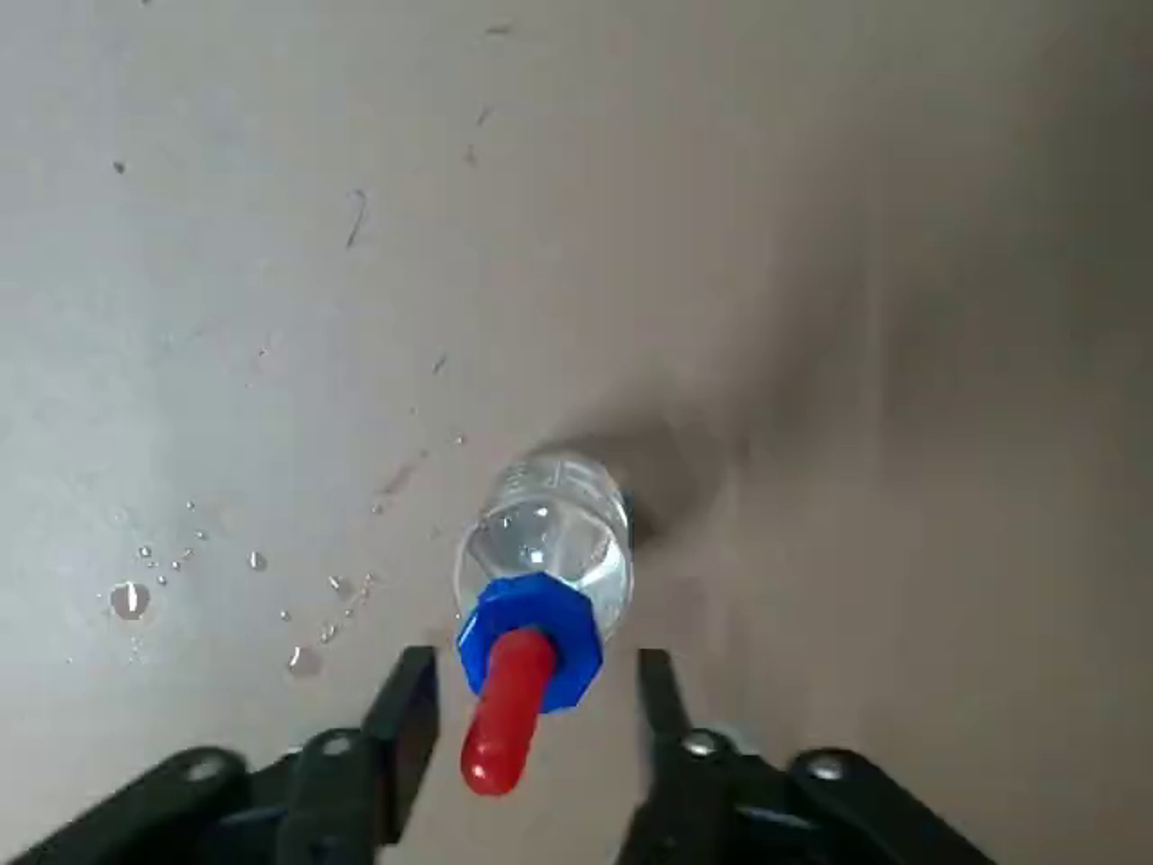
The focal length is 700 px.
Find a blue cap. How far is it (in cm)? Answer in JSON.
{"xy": [537, 602], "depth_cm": 16.8}
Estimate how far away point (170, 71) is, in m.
0.24
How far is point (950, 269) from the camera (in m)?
0.25
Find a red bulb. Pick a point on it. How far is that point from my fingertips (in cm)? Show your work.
Where the fingertips would meet: pixel (540, 680), depth: about 15.6 cm
Red bulb: pixel (523, 658), depth: about 15.8 cm
Forward = object depth - fingertip depth = 15.8 - 15.6 = 0.2 cm
Right of the fingertips: about -0.4 cm
Down from the fingertips: about -0.4 cm
Total distance = sqrt(forward^2 + right^2 + down^2) = sqrt(0.2^2 + (-0.4)^2 + (-0.4)^2) = 0.6 cm
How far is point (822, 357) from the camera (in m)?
0.26
